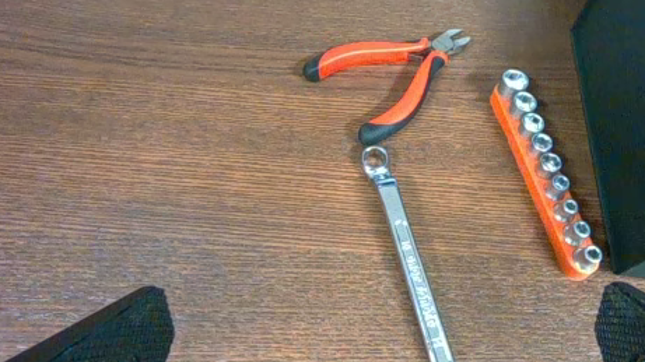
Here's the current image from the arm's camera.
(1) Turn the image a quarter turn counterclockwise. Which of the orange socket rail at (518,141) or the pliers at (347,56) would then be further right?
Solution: the orange socket rail
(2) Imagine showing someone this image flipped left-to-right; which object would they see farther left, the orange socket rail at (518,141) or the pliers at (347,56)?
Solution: the orange socket rail
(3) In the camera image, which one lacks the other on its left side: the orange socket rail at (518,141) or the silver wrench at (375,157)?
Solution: the silver wrench
